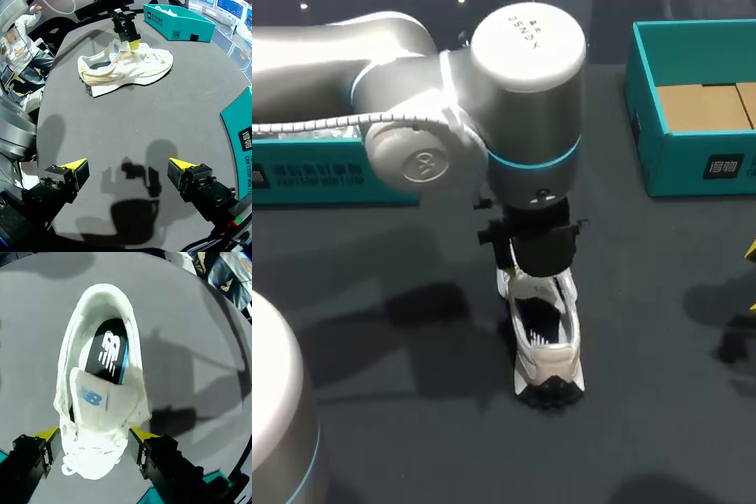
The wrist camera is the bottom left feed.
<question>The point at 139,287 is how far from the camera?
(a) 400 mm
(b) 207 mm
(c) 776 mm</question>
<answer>b</answer>
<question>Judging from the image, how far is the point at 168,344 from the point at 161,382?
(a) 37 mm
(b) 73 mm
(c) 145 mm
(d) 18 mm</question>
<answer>b</answer>
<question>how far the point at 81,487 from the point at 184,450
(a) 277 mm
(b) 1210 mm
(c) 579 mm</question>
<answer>a</answer>
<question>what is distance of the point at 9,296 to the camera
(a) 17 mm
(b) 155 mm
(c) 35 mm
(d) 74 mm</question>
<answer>b</answer>
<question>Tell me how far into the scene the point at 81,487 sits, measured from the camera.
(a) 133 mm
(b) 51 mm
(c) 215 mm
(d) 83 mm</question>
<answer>c</answer>
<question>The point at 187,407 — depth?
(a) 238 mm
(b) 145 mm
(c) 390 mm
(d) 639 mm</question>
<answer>a</answer>
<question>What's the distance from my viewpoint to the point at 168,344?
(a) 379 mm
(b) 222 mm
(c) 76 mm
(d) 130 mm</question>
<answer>b</answer>
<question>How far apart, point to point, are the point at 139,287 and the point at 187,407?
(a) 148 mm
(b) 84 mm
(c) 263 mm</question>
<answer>c</answer>
